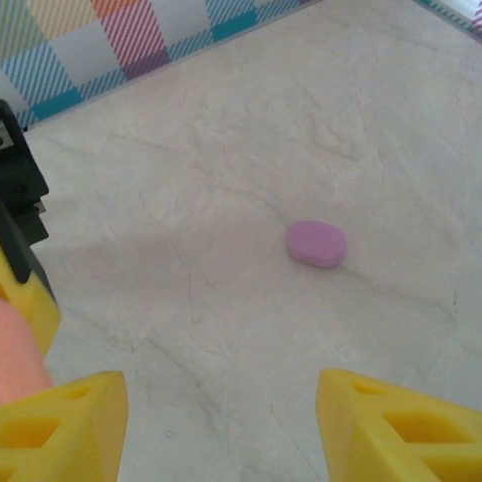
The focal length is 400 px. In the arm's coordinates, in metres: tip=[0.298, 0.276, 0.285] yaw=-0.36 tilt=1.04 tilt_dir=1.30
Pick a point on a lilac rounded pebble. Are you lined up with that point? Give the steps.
Lilac rounded pebble: pixel (315, 243)
Going straight down, the gripper lands at: (274, 463)
Offset right in the image ≈ 0.057 m
Offset up in the image ≈ 0.188 m
Image right, in the arm's axes = (cos(yaw), sin(yaw)) = (cos(-0.36), sin(-0.36)) = (0.936, -0.352)
Image up, in the arm's axes = (-sin(yaw), cos(yaw)) = (0.352, 0.936)
Move = offset right × image right + offset up × image up = 0.057 × (0.936, -0.352) + 0.188 × (0.352, 0.936) = (0.120, 0.156) m
New position = tip + move = (0.298, 0.276) + (0.120, 0.156) = (0.418, 0.432) m
Distance to move = √(0.120² + 0.156²) = 0.197 m
Lined up (within 0.02 m)? 0.197 ≥ 0.02, so no
